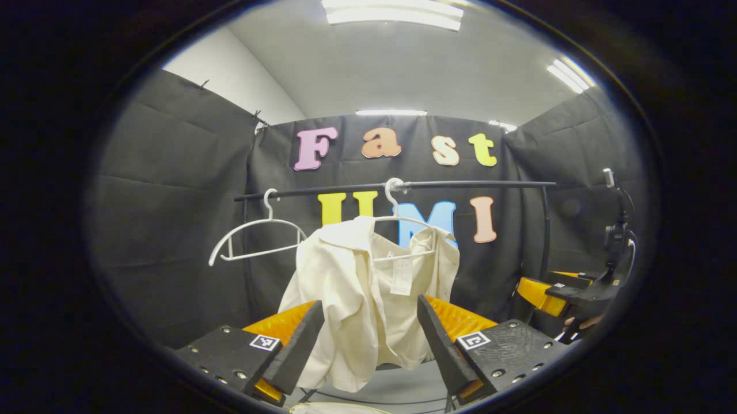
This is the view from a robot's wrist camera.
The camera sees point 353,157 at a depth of 109.6 cm.
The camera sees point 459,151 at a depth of 105.9 cm.
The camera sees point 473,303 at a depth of 90.2 cm.
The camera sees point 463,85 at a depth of 173.7 cm.
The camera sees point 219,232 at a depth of 79.4 cm.
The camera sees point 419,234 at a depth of 47.5 cm.
